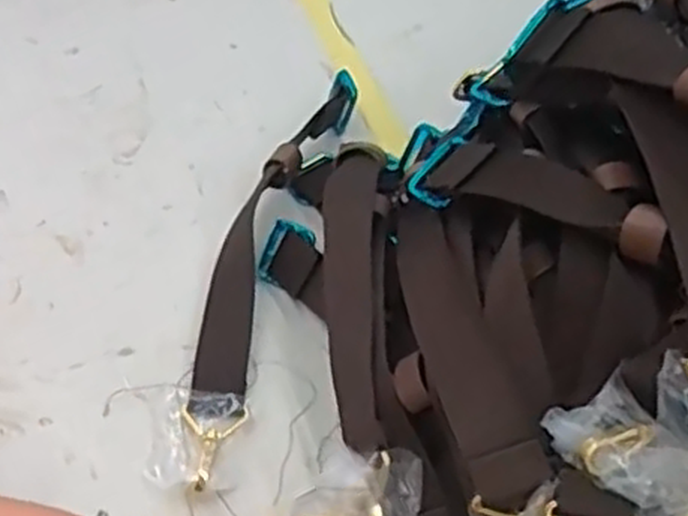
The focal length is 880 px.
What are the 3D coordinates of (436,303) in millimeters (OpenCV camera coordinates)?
(51, 26, 496)

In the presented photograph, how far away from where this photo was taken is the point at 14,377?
0.554 m

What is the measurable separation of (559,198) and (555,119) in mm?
87

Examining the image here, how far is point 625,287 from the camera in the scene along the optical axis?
1.365 ft

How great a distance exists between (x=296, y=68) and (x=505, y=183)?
0.298 m

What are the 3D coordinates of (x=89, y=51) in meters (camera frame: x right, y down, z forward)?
(-0.212, -0.171, 0.728)

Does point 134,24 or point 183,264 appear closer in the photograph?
point 183,264

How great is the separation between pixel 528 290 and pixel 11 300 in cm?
34.6

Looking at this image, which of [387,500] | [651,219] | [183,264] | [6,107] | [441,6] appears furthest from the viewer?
[441,6]

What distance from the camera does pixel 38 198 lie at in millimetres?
633

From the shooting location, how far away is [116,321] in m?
0.580

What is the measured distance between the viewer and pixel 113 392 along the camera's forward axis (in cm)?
54.7

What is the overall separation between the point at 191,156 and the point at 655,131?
1.156 feet

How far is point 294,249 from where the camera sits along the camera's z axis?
1.944ft

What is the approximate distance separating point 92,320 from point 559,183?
0.316 m

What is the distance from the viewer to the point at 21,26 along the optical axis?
0.736 metres

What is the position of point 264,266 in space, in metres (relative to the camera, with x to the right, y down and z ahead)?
(-0.054, 0.006, 0.595)

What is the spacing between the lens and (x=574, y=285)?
17.32 inches

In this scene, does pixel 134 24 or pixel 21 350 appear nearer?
pixel 21 350

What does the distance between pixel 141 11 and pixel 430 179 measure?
1.210ft

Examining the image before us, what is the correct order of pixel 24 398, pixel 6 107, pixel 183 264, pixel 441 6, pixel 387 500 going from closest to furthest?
pixel 387 500, pixel 24 398, pixel 183 264, pixel 6 107, pixel 441 6

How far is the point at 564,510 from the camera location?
1.366ft

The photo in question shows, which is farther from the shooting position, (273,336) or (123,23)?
(123,23)
